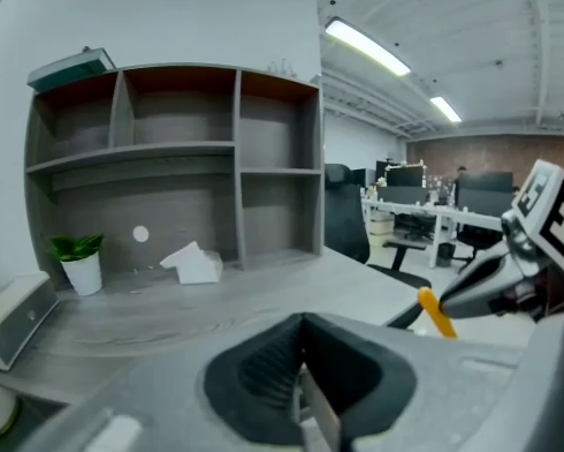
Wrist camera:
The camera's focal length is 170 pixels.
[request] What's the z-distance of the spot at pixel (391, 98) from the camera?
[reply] 8.2 feet
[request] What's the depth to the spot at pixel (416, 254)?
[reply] 7.1 feet
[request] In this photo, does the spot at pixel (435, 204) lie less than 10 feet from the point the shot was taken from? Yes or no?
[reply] yes
